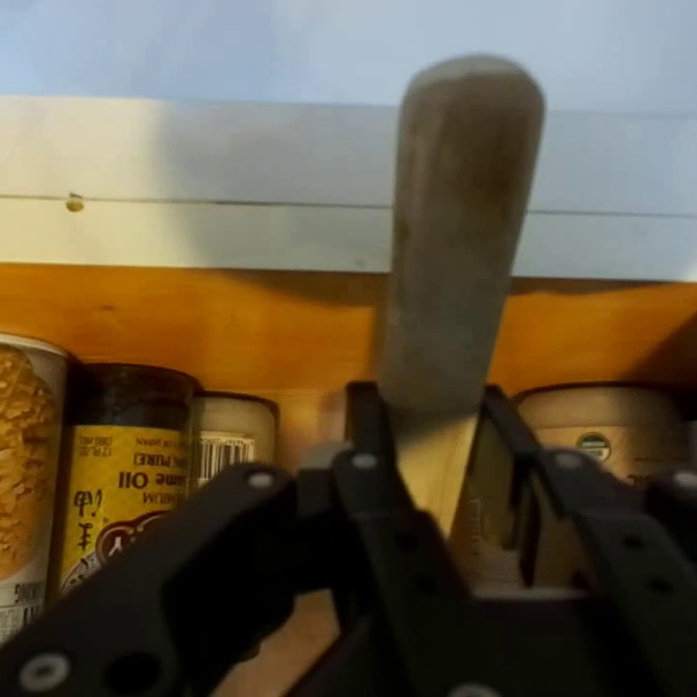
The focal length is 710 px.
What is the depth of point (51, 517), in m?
0.279
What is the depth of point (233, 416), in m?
0.385
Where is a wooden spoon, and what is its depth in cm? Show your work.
Location: (461, 224)
Edge pixels: (388, 282), (505, 302)
Size in the image = sqrt((505 - 388)^2 + (302 - 282)^2) = 119 px
Physical size: about 2.2 cm
Depth = focal length * physical size / size in the image = 710 * 2.2 / 119 = 13.1 cm
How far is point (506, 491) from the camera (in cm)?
13.7
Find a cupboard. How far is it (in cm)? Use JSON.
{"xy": [53, 230], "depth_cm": 19.1}
